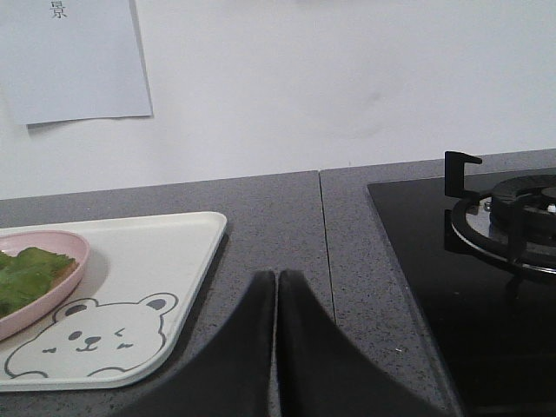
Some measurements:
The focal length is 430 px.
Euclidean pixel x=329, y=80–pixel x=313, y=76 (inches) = 1.0
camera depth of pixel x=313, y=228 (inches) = 19.1
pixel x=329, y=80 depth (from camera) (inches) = 25.3
